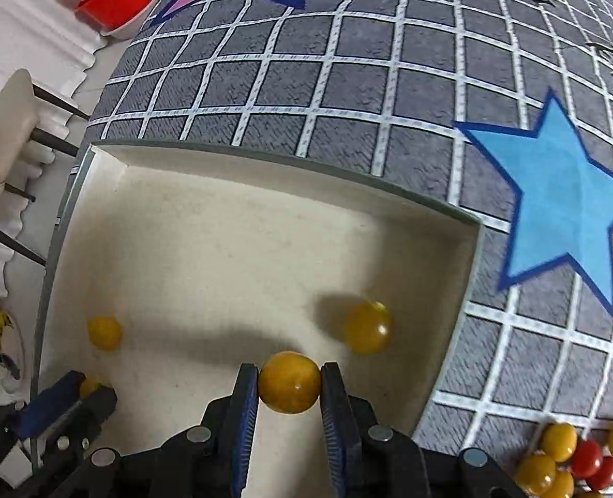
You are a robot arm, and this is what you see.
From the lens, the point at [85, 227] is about 0.168 m away.
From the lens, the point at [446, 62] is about 0.154 m away.
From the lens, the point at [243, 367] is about 0.108 m away.
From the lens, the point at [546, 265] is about 0.125 m away.
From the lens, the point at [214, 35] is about 0.195 m away.
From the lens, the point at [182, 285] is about 0.158 m away.
